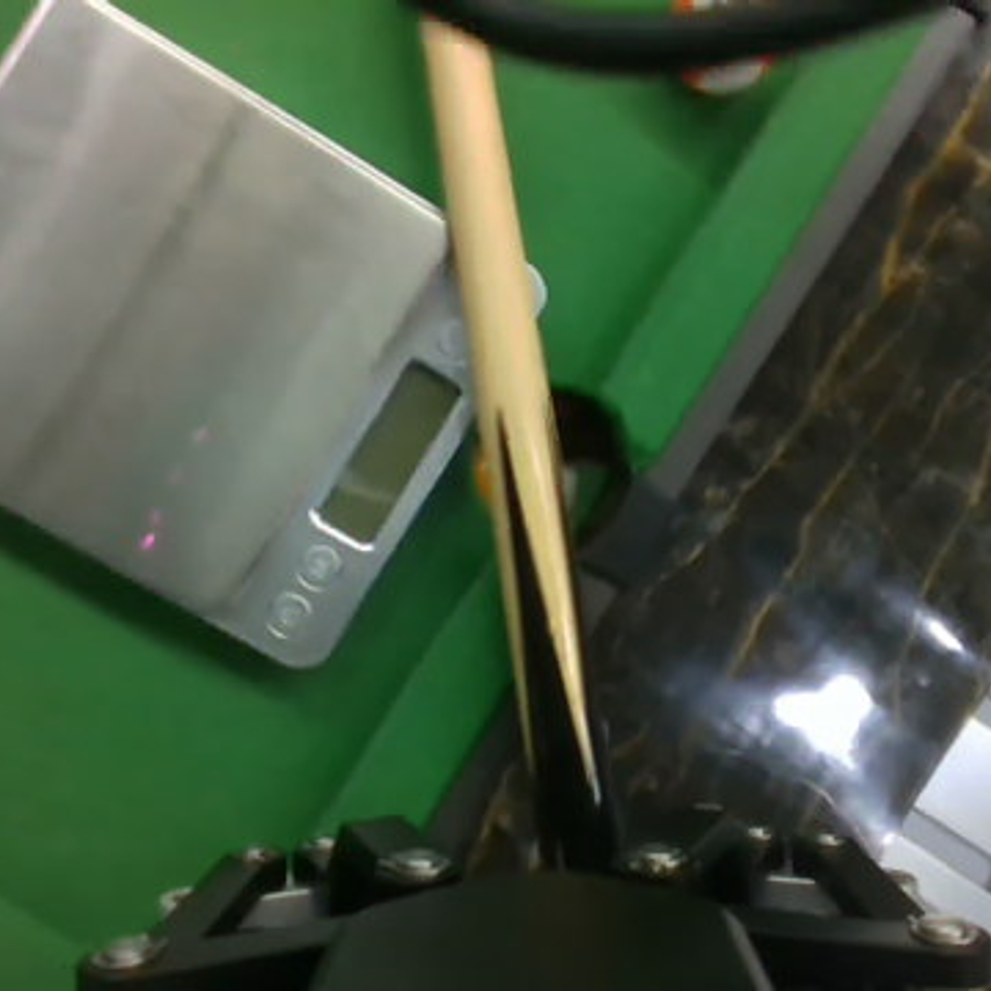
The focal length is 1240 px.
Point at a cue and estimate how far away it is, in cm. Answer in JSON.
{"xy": [516, 425], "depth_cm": 26.1}
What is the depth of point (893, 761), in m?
0.354
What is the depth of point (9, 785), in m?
0.279
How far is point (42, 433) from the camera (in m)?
0.268
